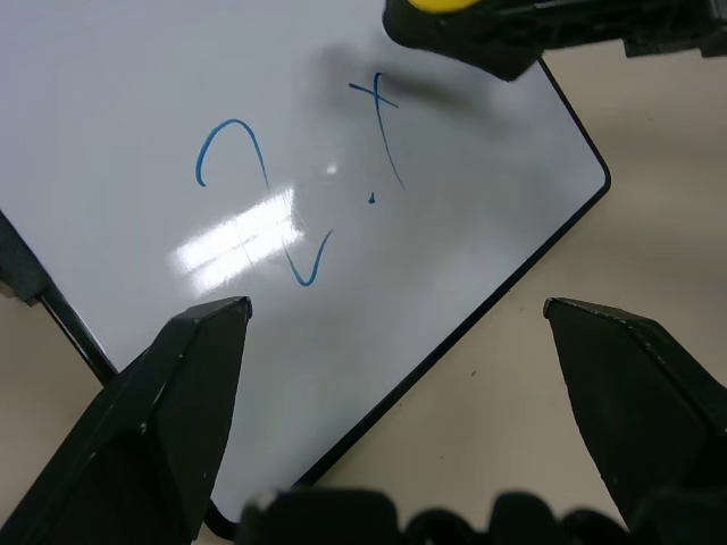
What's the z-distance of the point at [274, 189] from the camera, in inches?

6.6

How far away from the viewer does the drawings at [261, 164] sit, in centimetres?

16.9

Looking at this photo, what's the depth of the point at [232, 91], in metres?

0.169

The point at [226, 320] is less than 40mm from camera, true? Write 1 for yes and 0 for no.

0

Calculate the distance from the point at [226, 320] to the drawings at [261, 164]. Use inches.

3.8

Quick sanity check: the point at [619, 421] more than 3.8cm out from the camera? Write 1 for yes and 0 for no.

1

